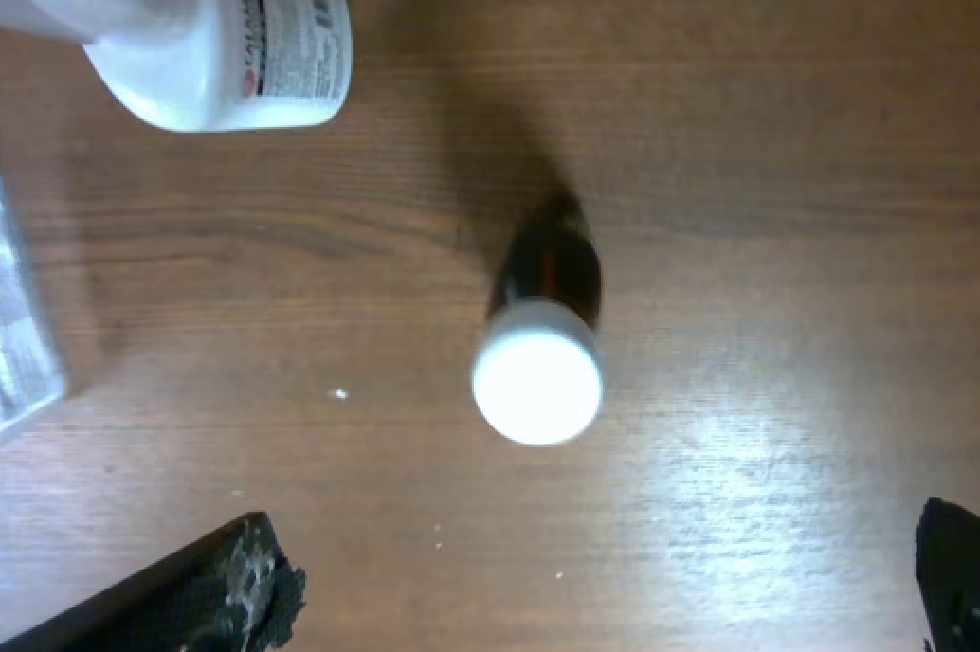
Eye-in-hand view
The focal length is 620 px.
fingertip move to the white cap: 1 cm left; 0 cm up; 5 cm forward
the white squeeze bottle forward separation from fingertips along the gripper's axis: 7 cm
hand lateral shift for the white squeeze bottle: 8 cm left
